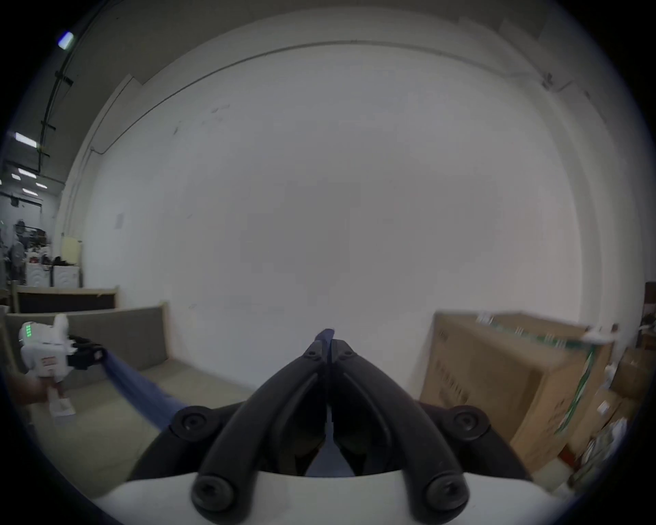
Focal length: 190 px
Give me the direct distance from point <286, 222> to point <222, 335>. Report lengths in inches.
That's roughly 27.9 in.

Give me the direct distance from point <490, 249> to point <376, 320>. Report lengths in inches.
That's roughly 25.5 in.

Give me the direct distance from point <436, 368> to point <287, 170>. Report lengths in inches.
That's roughly 45.2 in.

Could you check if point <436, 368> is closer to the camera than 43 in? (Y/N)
Y

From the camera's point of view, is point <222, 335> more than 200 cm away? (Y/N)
N

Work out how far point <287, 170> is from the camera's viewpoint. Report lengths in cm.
I'd estimate 89.7 cm.

